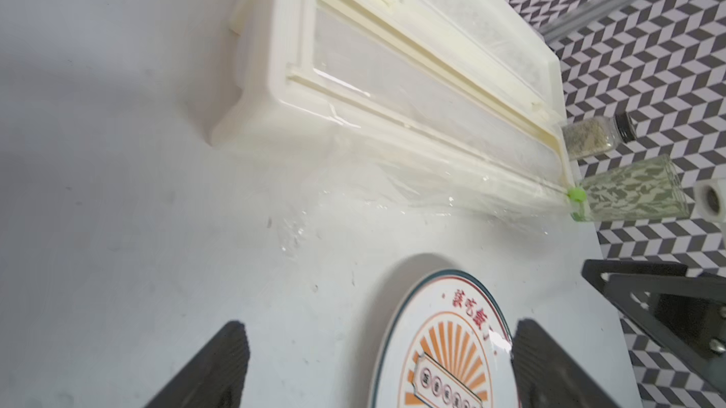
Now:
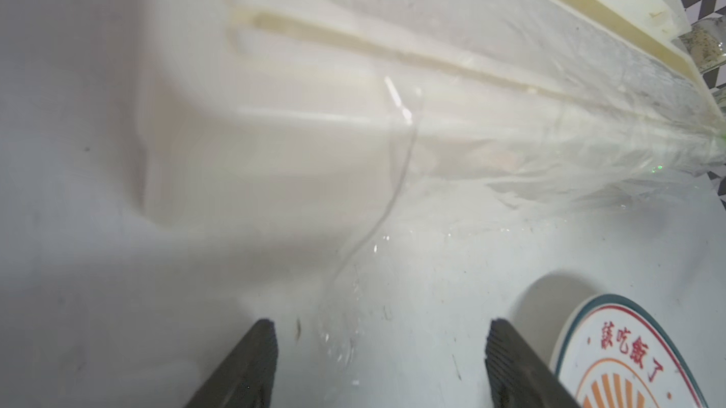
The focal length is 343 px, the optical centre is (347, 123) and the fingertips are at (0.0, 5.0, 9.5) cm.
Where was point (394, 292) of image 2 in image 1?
[325, 224]
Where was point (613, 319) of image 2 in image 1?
[465, 290]
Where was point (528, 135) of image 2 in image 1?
[392, 141]
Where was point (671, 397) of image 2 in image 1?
[496, 354]
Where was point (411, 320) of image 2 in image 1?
[331, 242]
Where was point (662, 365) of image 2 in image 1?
[494, 332]
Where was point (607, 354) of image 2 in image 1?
[456, 311]
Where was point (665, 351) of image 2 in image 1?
[498, 324]
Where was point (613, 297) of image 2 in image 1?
[471, 279]
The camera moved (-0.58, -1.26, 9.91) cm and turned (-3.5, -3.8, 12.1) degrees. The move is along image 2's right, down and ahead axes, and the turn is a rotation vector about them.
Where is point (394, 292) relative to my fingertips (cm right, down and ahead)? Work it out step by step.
In image 1: (325, 224)
Lens distortion: small
Without the rotation = (325, 224) rotated by (3.5, 3.8, -12.1) degrees = (367, 202)
Disparity in y = 202 − 292 = -90 px
Pixels from centre = 202 − 123 = 79 px
Depth = (focal length × move down − pixels from centre × move ahead) ÷ disparity = (343 × (-1.26) − 79 × 9.91) ÷ (-90) = (-432.18 − 782.89) ÷ (-90) = -1215.07 ÷ (-90) = 13.5 cm
Right of the camera ≈ 1.9 cm
Down from the camera ≈ 6.3 cm
From the fingertips = (right, down, depth) − fingertips = (1.9, 6.3, 13.5) − (0.0, 5.0, 9.5) = (1.9, 1.3, 4.0) cm
If I closed now, would that point be between the fingertips? no
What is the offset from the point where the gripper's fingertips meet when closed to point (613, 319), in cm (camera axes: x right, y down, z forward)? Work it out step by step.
In image 1: (465, 290)
Lens distortion: small
Without the rotation = (465, 290) rotated by (3.5, 3.8, -12.1) degrees = (518, 239)
Disparity in x = 518 − 613 = -95 px
Pixels from centre = 518 − 347 = 171 px
Depth = (focal length × move right − pixels from centre × move ahead) ÷ disparity = (343 × (-0.58) − 171 × 9.91) ÷ (-95) = (-198.94 − 1694.61) ÷ (-95) = -1893.55 ÷ (-95) = 19.9 cm
Right of the camera ≈ 15.5 cm
Down from the camera ≈ 10.7 cm
From the fingertips = (right, down, depth) − fingertips = (15.5, 10.7, 19.9) − (0.0, 5.0, 9.5) = (15.5, 5.7, 10.4) cm
If I closed now, would that point be between the fingertips? no
